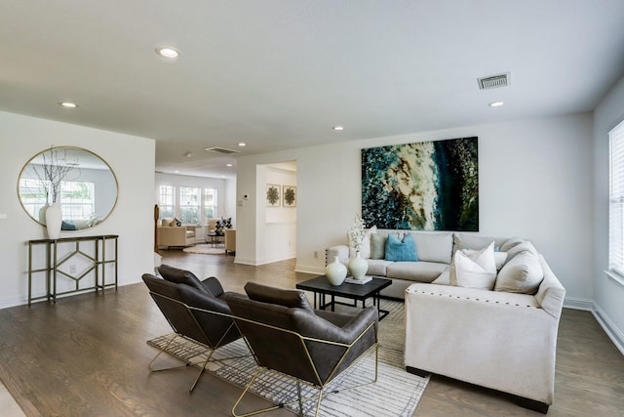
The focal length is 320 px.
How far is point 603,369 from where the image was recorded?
258 centimetres

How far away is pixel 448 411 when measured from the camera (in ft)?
6.68

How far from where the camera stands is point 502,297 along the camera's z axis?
219 centimetres

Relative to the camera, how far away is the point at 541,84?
10.7 ft

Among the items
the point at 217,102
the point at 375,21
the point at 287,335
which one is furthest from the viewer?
the point at 217,102

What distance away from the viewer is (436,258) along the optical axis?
15.6 ft

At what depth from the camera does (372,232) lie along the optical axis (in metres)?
5.33

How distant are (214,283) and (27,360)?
1607 mm

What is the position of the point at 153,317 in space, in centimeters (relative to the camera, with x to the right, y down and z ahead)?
(-187, 129, 378)

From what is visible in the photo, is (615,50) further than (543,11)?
Yes

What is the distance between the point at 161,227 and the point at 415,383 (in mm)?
9759

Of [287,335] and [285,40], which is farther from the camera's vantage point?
[285,40]

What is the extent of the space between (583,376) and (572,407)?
0.56 metres

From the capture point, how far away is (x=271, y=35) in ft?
7.68

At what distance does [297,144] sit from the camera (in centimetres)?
623

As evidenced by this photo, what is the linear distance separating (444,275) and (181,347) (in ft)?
9.90

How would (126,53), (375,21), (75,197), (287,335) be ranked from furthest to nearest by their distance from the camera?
(75,197), (126,53), (375,21), (287,335)

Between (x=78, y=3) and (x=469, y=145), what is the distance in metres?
4.80

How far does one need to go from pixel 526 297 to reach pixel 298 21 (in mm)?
2423

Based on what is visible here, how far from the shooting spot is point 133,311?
4.03 metres

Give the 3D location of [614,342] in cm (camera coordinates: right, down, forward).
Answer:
(289, 127, 306)

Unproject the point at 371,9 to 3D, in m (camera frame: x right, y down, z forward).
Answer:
(0.38, -1.25, 2.02)

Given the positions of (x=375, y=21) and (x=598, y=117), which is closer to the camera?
(x=375, y=21)
